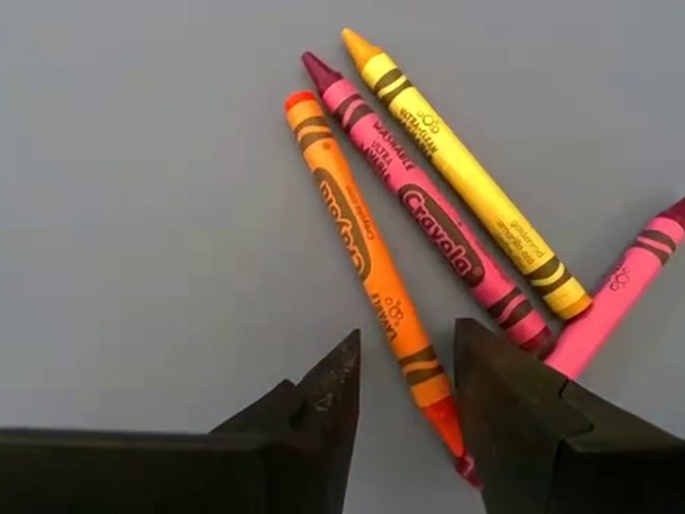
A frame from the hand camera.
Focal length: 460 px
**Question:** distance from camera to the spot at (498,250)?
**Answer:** Around 11.2 cm

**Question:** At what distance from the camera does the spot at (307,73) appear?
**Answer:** Around 12.2 cm

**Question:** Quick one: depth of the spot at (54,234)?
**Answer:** Around 11.1 cm

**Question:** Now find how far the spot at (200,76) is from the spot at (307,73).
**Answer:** Around 2.8 cm

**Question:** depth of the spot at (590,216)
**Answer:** Around 11.7 cm

